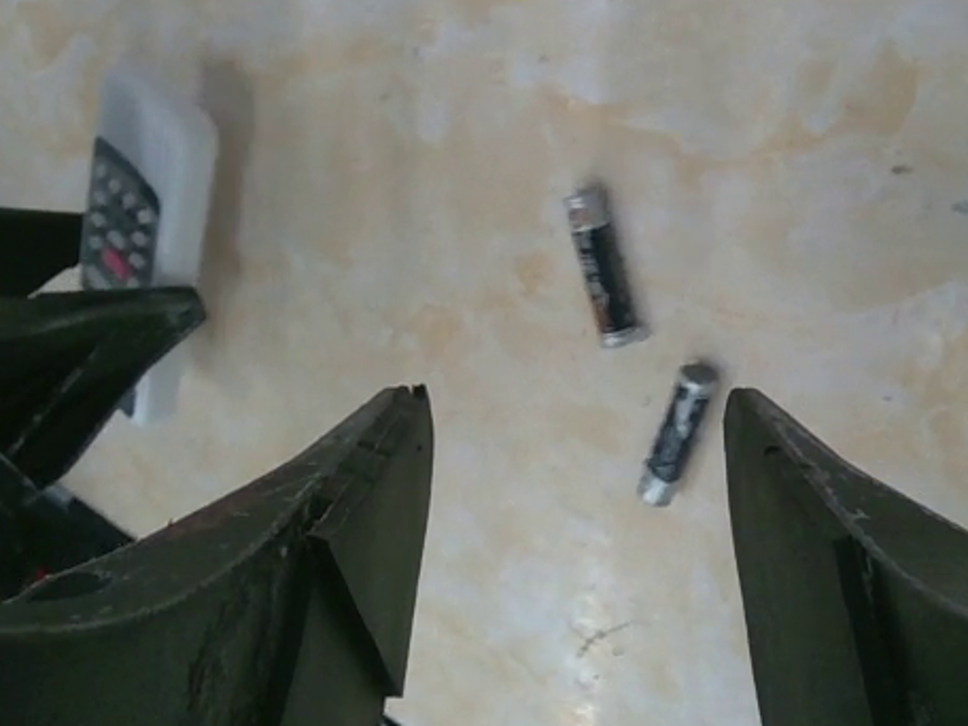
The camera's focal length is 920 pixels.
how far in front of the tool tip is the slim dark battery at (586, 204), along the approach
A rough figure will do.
Around 93 mm to go.
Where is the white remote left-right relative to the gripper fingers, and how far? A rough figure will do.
My estimate is 137 mm to the left.
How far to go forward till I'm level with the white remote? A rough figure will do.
Roughly 146 mm.
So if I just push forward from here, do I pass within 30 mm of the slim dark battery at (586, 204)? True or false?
False.
